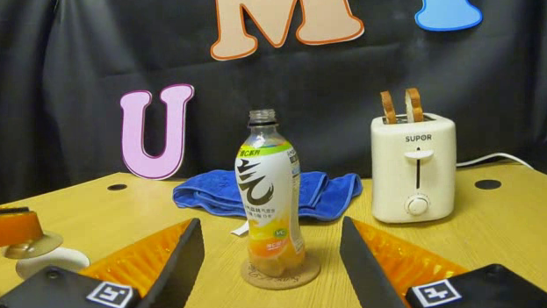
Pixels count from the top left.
The scene depth at the white toaster at (412, 168) is 36.4 cm.
Relative to the camera, the point at (362, 211) sits at a depth of 48.9 cm.
Depth-wise, the point at (414, 146) exceeds the point at (273, 285) by 5.1 cm.
As the crow flies, the point at (316, 204) to the white toaster at (412, 168) is 21.3 cm.
The point at (399, 250) lies at roughly 11.5 cm from the camera.
Of the point at (316, 204) and the point at (296, 233), the more distant from the viewpoint is the point at (316, 204).
